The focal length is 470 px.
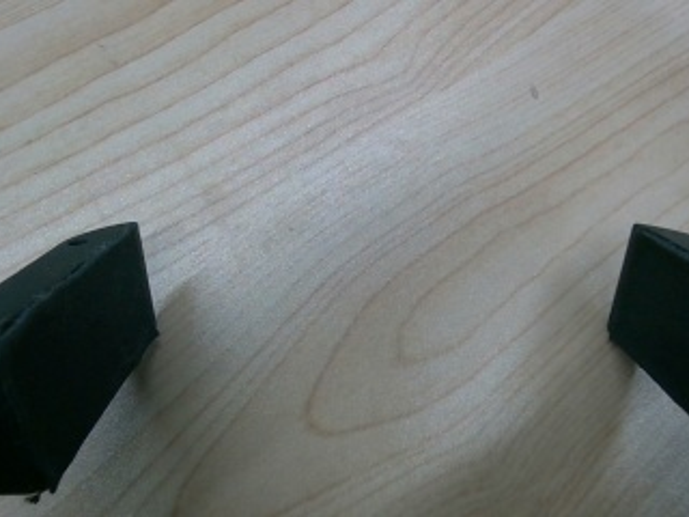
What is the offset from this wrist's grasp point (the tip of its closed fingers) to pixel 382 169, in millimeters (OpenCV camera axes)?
(2, -17, 3)

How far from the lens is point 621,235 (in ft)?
0.342

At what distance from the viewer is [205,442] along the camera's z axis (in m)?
0.089

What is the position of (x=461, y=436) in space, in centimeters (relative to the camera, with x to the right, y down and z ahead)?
(2.3, 3.4, 8.9)

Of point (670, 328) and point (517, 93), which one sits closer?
point (670, 328)

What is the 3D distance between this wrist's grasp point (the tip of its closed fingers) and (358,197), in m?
0.010

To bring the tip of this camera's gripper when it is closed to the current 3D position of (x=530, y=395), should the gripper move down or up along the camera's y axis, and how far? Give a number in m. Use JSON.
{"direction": "down", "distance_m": 0.032}

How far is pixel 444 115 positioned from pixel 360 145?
0.023 metres

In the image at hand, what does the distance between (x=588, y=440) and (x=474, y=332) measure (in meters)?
0.029

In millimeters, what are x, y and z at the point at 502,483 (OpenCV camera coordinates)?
(29, 42, 86)

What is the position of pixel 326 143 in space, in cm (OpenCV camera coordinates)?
(-0.4, -2.8, 11.3)

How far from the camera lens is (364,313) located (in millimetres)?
98

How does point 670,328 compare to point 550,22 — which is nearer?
point 670,328

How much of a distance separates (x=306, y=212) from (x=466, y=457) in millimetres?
61

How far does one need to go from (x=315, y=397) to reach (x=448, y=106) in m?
0.077

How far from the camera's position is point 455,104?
0.117 metres

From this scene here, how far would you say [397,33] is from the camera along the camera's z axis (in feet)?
0.413

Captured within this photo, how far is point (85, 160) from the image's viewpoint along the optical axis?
0.111 m

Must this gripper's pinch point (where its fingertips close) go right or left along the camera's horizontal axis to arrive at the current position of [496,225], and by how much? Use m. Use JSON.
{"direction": "right", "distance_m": 0.028}

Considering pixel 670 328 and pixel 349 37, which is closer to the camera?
pixel 670 328

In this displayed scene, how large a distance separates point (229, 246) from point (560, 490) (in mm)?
82

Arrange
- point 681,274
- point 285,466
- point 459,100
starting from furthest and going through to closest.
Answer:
point 459,100, point 285,466, point 681,274

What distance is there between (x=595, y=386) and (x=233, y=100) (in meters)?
0.105

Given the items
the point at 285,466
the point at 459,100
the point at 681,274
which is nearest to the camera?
the point at 681,274

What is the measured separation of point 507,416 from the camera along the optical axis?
9.0cm

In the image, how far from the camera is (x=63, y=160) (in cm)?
11.1

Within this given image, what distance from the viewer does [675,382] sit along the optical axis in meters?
0.070
